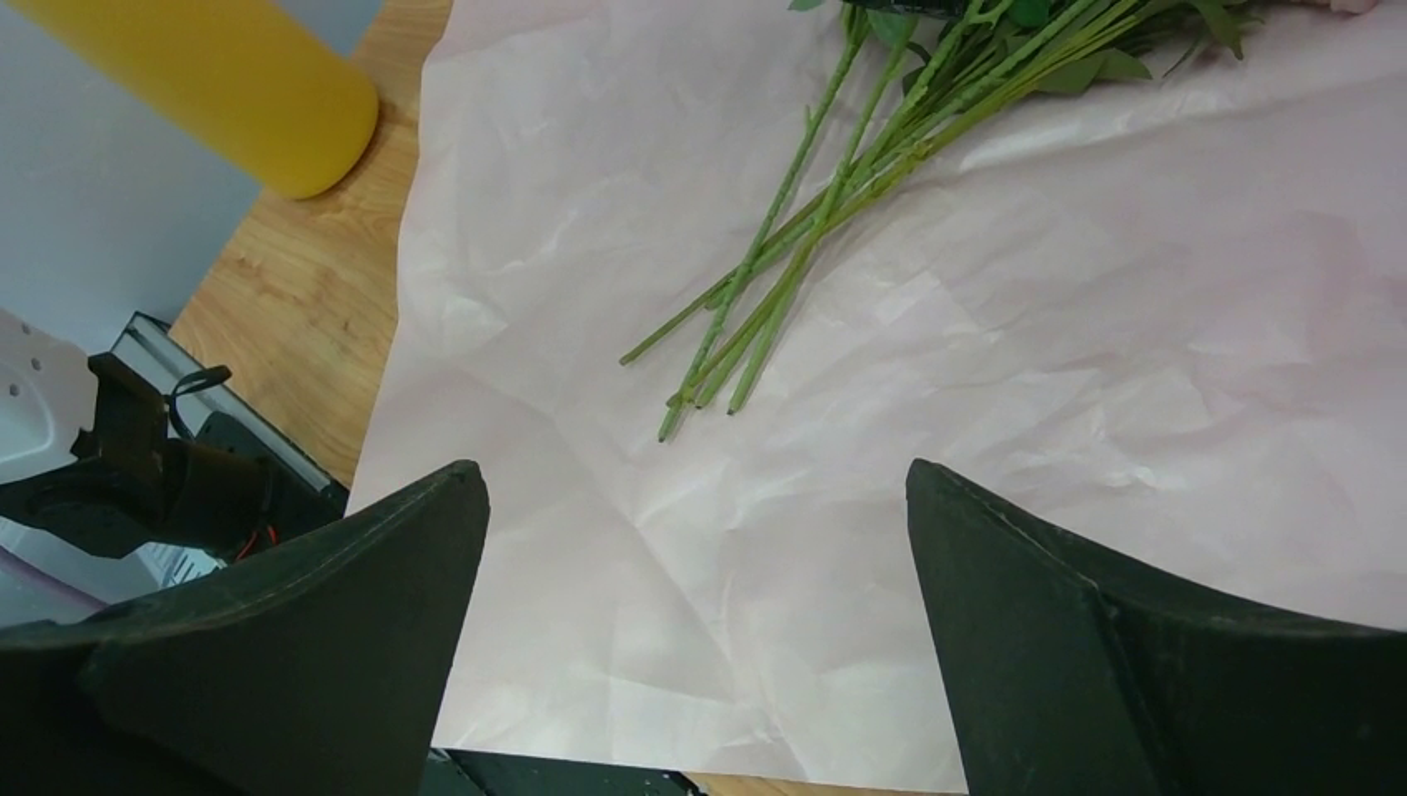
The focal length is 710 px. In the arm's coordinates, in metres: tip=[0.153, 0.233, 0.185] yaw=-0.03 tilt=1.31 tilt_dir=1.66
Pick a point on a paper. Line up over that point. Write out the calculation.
Paper: pixel (1100, 322)
Going straight down, the gripper lands at: (860, 587)
Error right in the image ~ 0.108 m
Error up in the image ~ 0.096 m
Image right, in the arm's axes = (cos(yaw), sin(yaw)) = (cos(-0.03), sin(-0.03)) = (1.000, -0.030)
Image up, in the arm's axes = (-sin(yaw), cos(yaw)) = (0.030, 1.000)
Move = error right * image right + error up * image up = 0.108 * (1.000, -0.030) + 0.096 * (0.030, 1.000) = (0.111, 0.093) m
Goal = tip + move = (0.153, 0.233) + (0.111, 0.093) = (0.264, 0.326) m
Distance to move = sqrt(0.111**2 + 0.093**2) = 0.145 m
Lined up before moving (within 0.02 m)? 0.145 >= 0.02, so no
